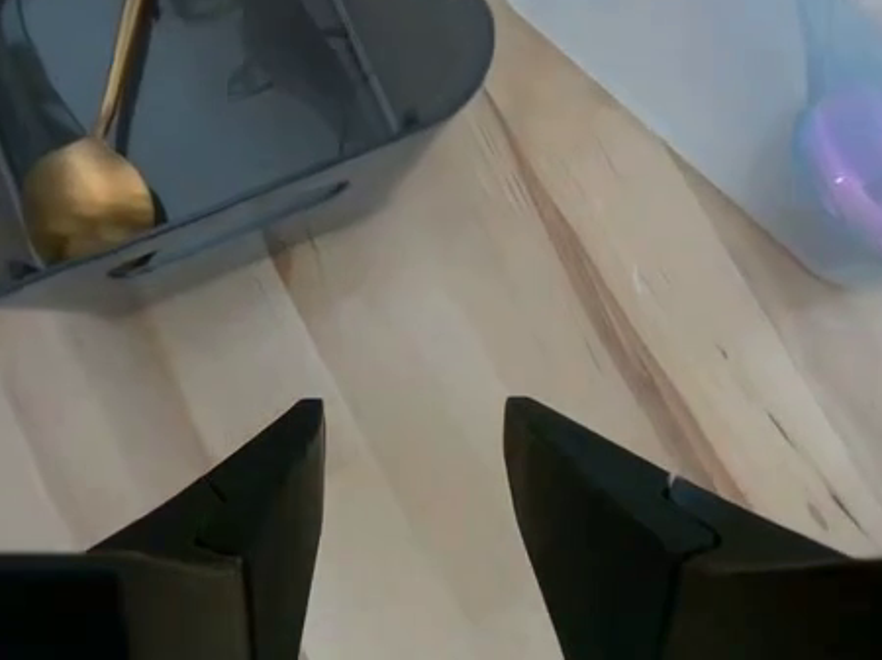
* **tool tip to the gold spoon:** 0.125 m
